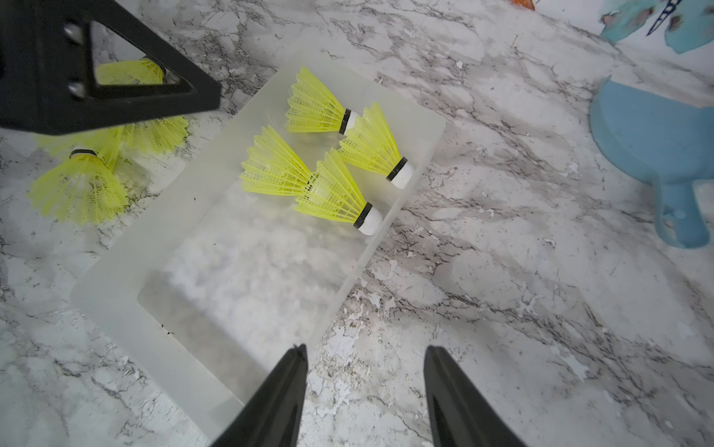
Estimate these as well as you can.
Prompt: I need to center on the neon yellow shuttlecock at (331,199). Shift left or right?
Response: left

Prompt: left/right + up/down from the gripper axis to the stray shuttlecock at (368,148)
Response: 0.7 cm to the right, then 4.1 cm up

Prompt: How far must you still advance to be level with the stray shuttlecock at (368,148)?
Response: 17.4 cm

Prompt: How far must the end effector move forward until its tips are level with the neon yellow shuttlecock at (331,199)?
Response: 13.7 cm

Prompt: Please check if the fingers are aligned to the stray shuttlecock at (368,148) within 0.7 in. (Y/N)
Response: N

